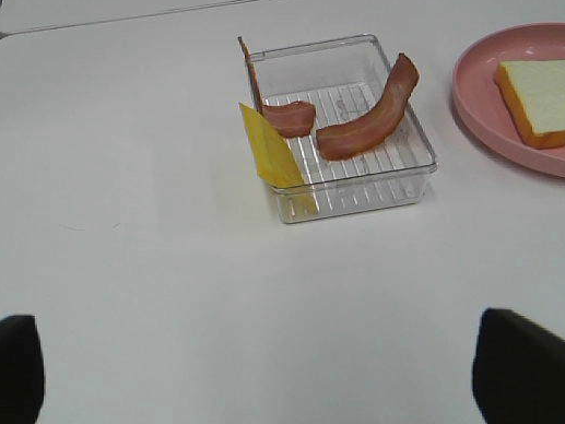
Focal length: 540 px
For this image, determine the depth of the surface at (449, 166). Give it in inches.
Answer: 19.3 in
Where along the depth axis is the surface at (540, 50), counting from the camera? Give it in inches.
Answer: 22.6 in
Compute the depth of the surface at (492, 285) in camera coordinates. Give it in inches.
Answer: 16.2 in
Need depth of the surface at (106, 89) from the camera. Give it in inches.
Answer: 23.3 in
